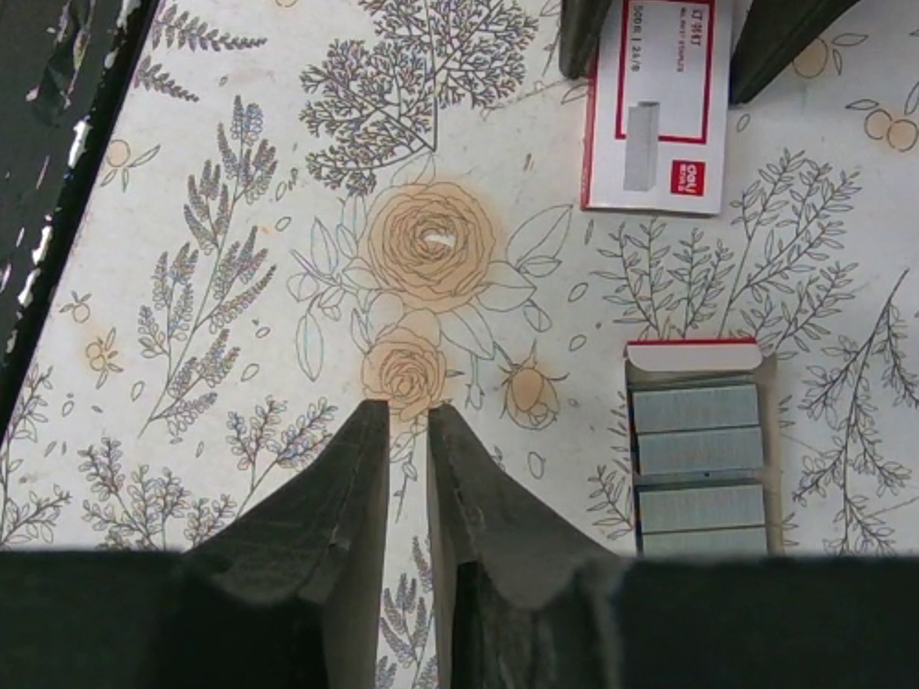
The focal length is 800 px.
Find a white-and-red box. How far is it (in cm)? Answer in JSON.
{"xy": [664, 48], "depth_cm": 23.5}
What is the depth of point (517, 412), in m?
0.24
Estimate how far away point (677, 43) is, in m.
0.23
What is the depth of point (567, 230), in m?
0.24
